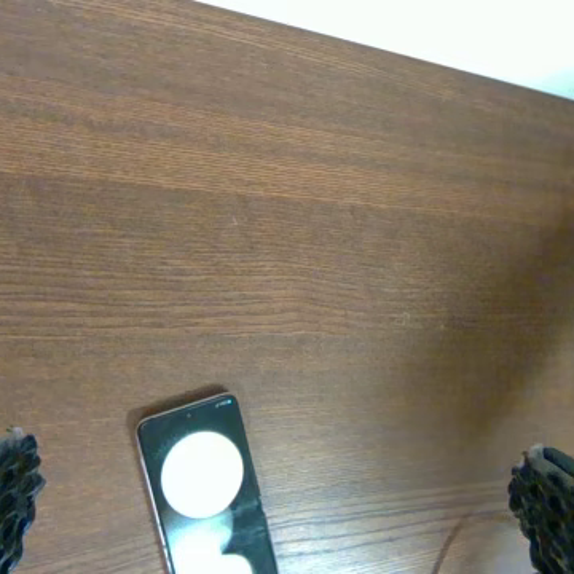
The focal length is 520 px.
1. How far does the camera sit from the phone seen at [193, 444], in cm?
About 34.9 cm.
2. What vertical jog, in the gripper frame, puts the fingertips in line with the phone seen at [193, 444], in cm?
17.6 cm down.
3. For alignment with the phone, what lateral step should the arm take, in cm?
6.3 cm left.
